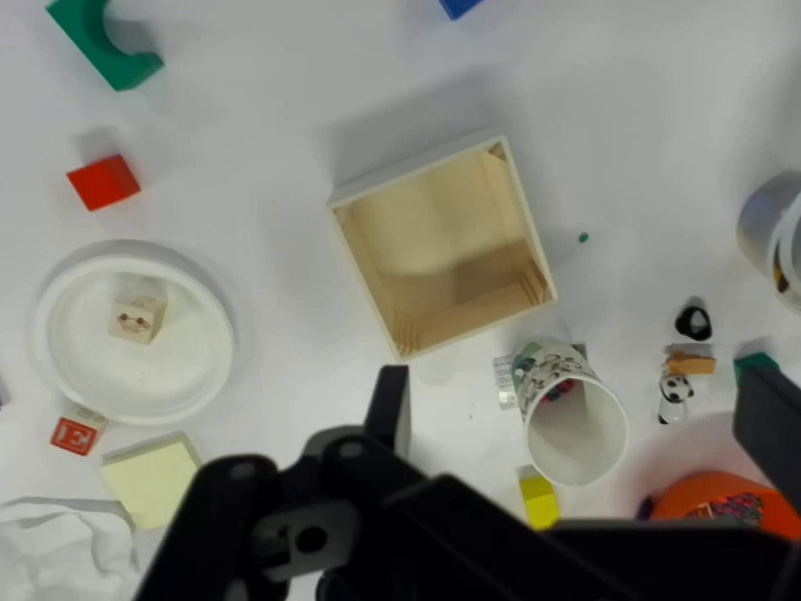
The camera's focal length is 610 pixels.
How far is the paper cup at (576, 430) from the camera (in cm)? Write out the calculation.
Real span: about 11.7 cm
Endpoints: (555, 339), (589, 484)
Span in the image = sqrt((589 - 555)^2 + (484 - 339)^2) = 149 px
Depth = focal length * real span / span in the image = 610 * 11.7 / 149 = 47.9 cm
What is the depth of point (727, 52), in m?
0.458
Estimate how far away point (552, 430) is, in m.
0.513
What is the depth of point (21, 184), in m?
0.455
